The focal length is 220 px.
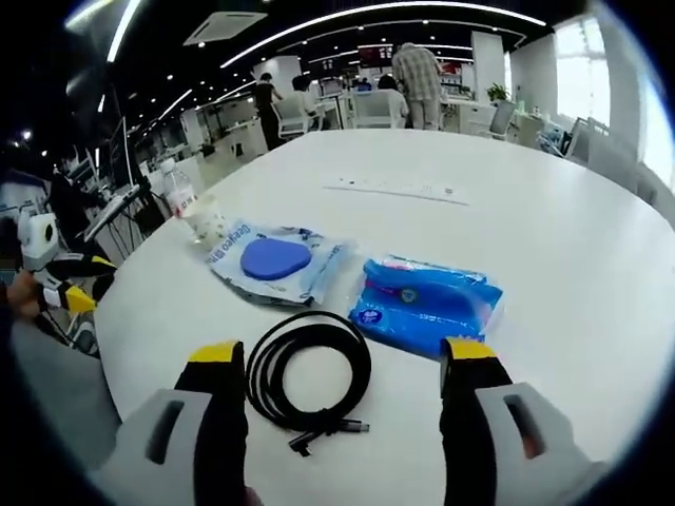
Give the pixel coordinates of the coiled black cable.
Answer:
(309, 374)

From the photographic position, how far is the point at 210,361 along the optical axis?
0.081 meters

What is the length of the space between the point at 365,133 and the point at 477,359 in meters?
0.913

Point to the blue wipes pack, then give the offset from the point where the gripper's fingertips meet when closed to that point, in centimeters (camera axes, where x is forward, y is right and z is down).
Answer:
[428, 304], offset (5.4, 6.6, -0.7)

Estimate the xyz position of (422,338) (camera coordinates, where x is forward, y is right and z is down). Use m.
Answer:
(0.168, 0.069, 0.075)

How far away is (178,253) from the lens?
0.362 m

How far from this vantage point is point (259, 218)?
39.8cm

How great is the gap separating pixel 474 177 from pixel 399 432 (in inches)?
18.81

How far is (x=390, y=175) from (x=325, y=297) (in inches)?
12.78

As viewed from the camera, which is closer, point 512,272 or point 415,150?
point 512,272

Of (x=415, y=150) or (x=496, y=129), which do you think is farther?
(x=496, y=129)

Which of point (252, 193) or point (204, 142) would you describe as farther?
point (204, 142)

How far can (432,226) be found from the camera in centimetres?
29.9

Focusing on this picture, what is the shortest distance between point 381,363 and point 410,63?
2.545 meters

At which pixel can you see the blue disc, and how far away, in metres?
[276,259], 0.274 metres

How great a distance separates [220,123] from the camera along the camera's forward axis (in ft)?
14.698

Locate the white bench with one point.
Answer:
(547, 241)

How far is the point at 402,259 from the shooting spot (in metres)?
0.251

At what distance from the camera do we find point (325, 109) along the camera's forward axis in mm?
3010

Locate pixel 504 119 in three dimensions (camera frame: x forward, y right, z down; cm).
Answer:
(141.3, 156.2, -123.9)

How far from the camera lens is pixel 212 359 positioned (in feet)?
0.268
